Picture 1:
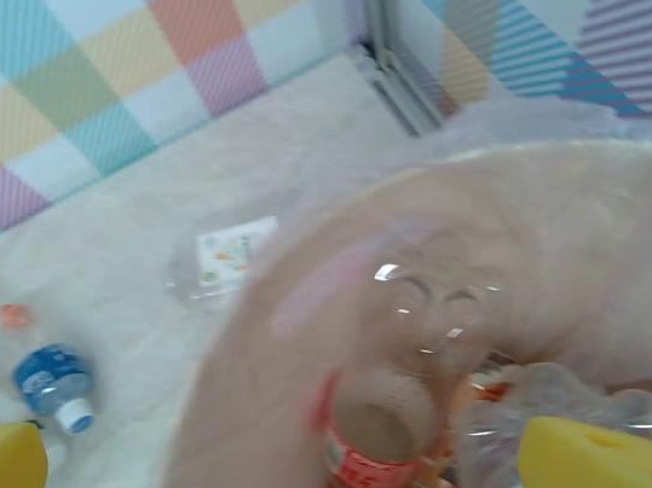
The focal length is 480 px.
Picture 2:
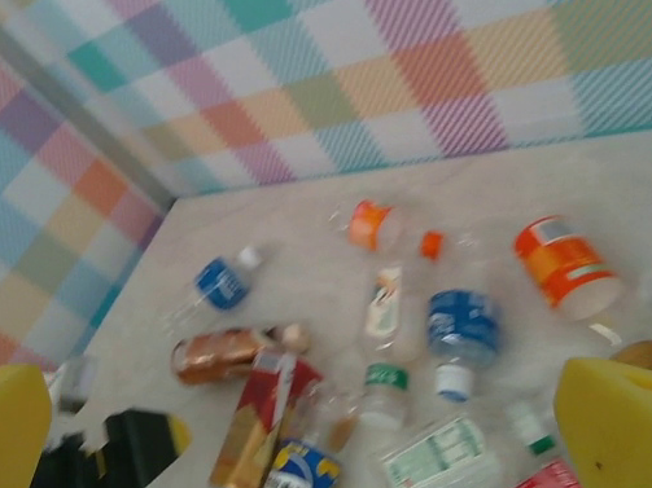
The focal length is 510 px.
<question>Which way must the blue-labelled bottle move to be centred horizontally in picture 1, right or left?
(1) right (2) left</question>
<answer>1</answer>
